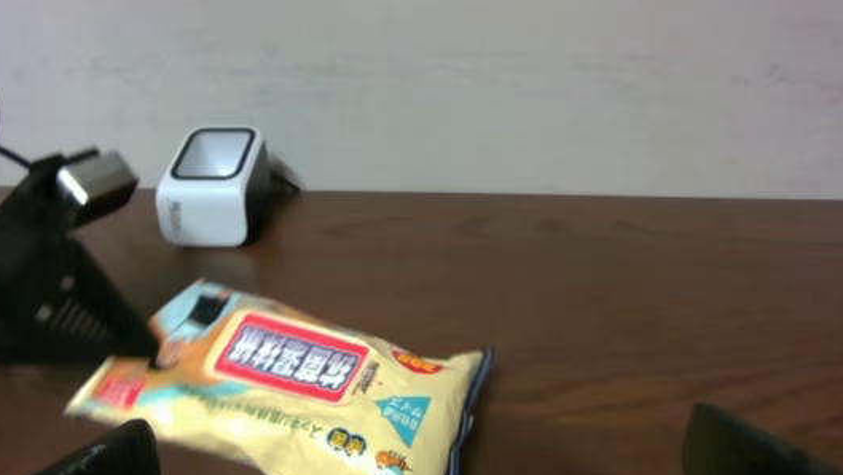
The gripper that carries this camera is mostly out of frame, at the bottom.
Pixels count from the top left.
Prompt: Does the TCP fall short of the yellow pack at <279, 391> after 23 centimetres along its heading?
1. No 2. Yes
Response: 1

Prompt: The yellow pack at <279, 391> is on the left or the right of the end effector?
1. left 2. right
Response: 1

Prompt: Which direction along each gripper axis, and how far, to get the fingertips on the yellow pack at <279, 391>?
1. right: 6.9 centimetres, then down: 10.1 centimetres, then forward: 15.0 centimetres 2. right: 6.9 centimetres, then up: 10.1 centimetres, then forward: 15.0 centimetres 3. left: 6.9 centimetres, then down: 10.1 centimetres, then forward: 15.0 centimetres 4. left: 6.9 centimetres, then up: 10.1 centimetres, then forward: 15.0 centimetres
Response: 3

